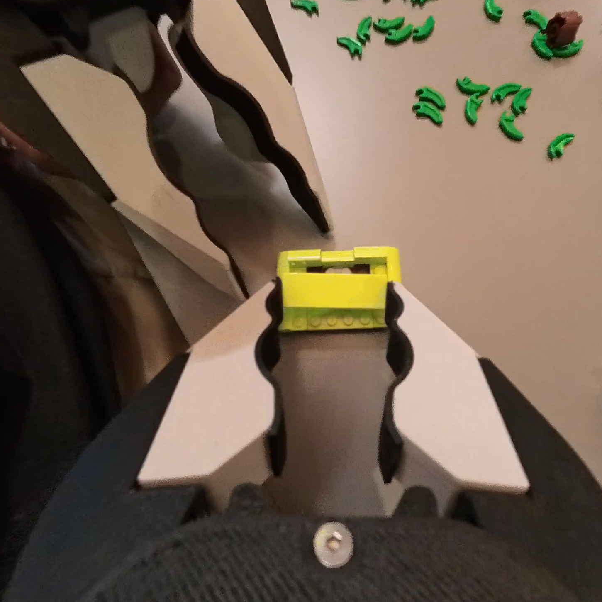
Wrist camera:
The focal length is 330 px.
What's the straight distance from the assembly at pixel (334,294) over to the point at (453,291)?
64 millimeters

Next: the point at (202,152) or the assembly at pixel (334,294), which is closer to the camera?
the assembly at pixel (334,294)

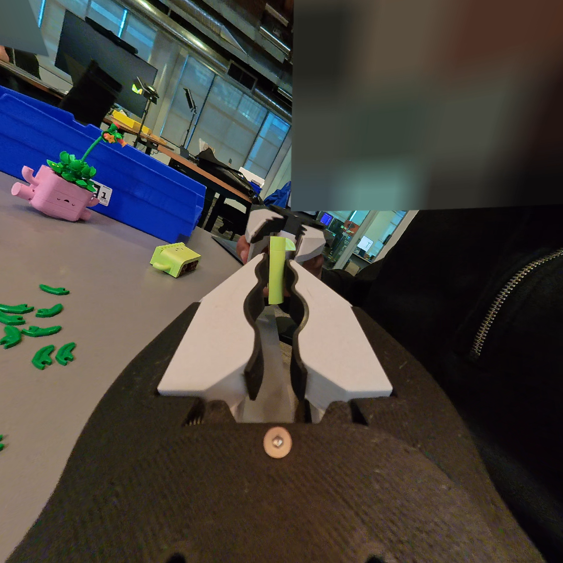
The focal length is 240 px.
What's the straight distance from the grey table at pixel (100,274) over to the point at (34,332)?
106 millimeters

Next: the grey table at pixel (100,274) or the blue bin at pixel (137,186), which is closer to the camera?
the grey table

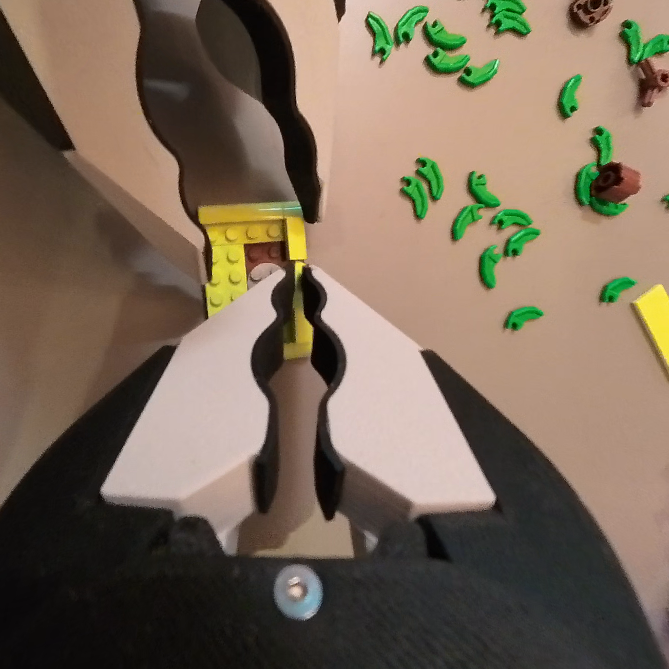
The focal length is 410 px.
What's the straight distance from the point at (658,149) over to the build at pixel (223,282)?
214 millimeters

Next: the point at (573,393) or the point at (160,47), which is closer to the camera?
the point at (160,47)

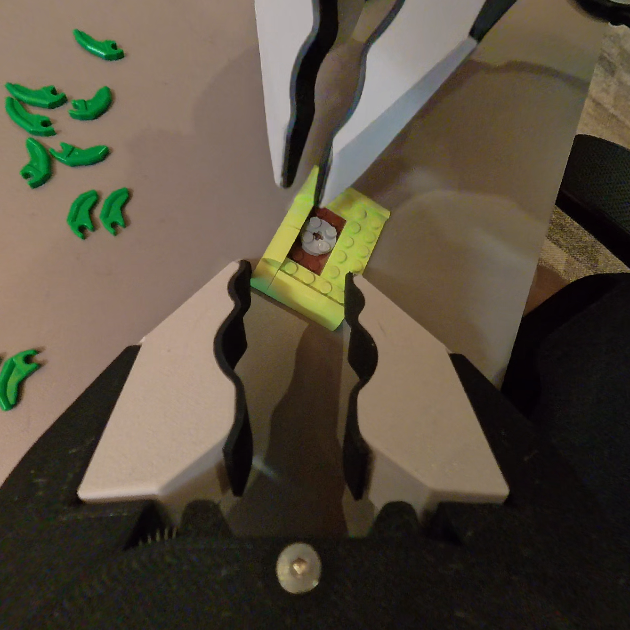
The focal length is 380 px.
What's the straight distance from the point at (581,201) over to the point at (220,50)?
249 millimeters

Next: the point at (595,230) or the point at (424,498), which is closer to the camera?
the point at (424,498)

